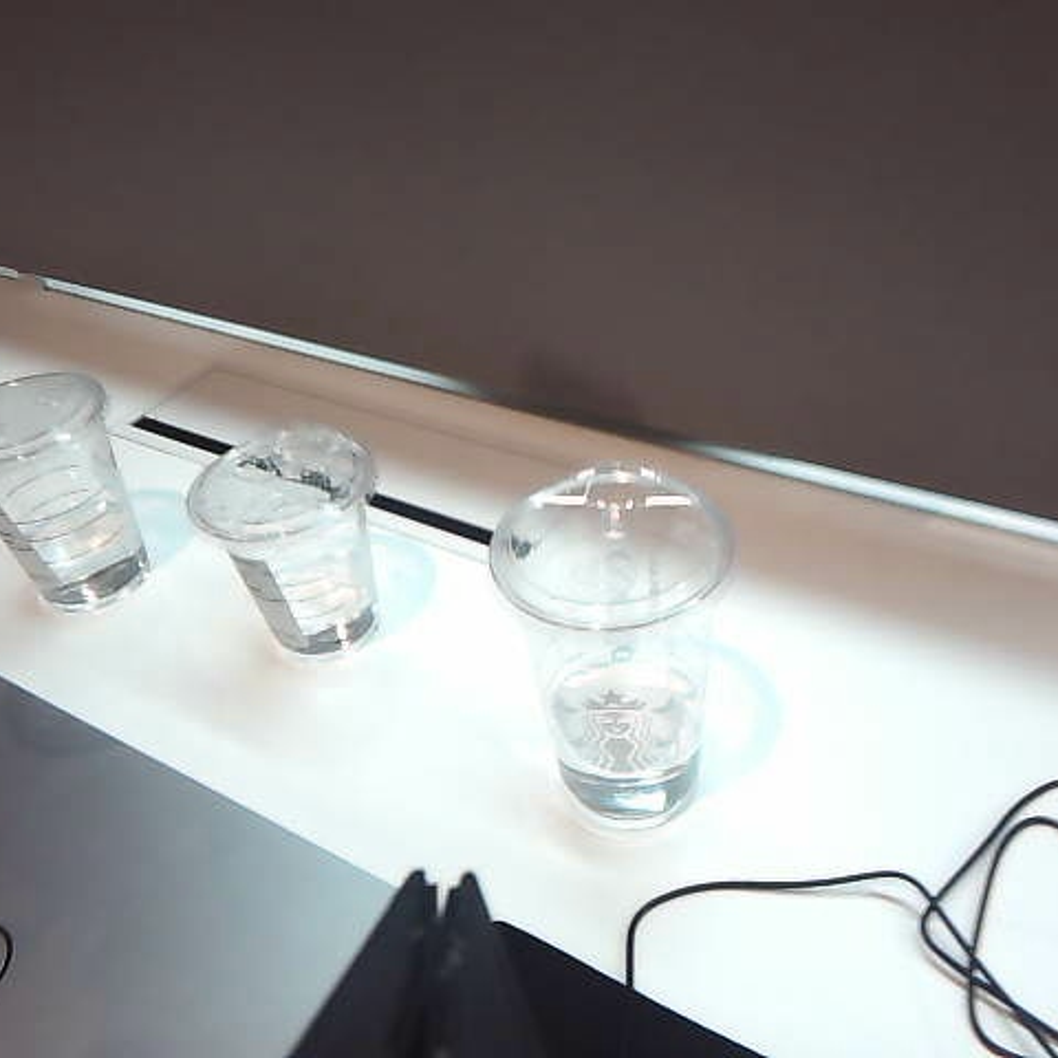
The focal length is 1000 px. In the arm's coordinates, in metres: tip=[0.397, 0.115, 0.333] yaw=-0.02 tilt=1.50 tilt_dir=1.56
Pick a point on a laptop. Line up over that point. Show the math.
Laptop: pixel (47, 893)
Where the gripper would land: below the picture
Gap right in the picture ≈ -0.234 m
Gap up in the picture ≈ 0.202 m
Picture right, in the arm's axes = (cos(yaw), sin(yaw)) = (cos(-0.02), sin(-0.02)) = (1.000, -0.020)
Picture up, in the arm's axes = (-sin(yaw), cos(yaw)) = (0.020, 1.000)
Move = gap right * picture right + gap up * picture up = -0.234 * (1.000, -0.020) + 0.202 * (0.020, 1.000) = (-0.230, 0.207) m
New position = tip + move = (0.397, 0.115) + (-0.230, 0.207) = (0.167, 0.322) m
Distance to move = sqrt((-0.230)^2 + 0.207^2) = 0.309 m
Lined up before the move (within 0.02 m)? 0.309 >= 0.02, so no
